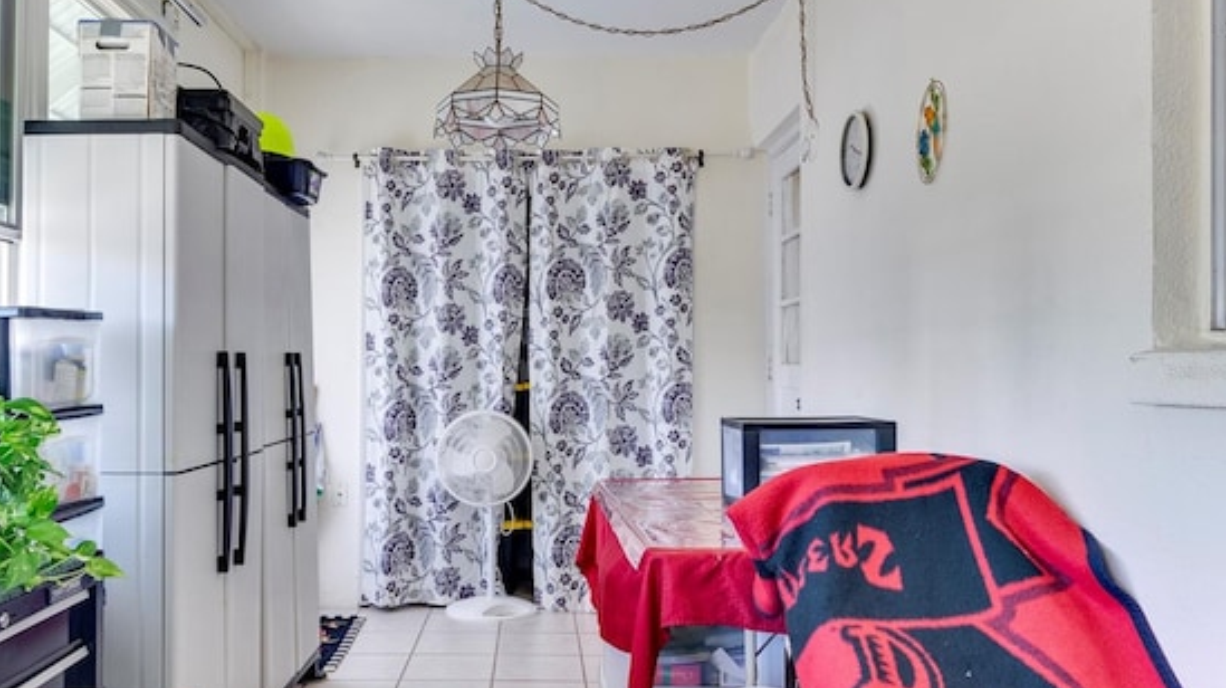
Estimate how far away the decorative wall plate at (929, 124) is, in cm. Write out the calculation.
Edge pixels: (936, 78), (926, 184)
Actual span ≈ 29.6 cm
Span in the image = √((936 - 926)² + (184 - 78)²) = 106 px
Focal length ≈ 840 px
Distance = focal length · actual span / span in the image = 840 · 29.6 / 106 = 234.6 cm
